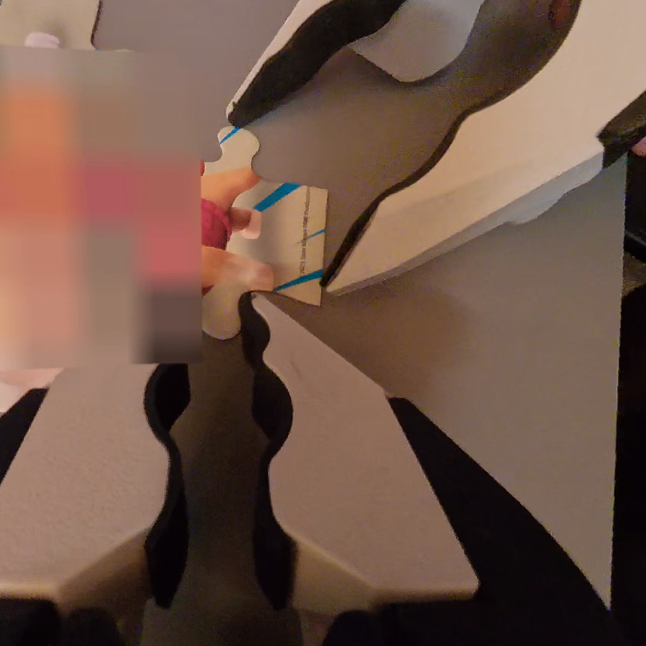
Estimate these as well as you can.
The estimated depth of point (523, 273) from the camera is 198 mm.
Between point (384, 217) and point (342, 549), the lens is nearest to point (342, 549).
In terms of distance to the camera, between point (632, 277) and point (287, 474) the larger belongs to point (632, 277).
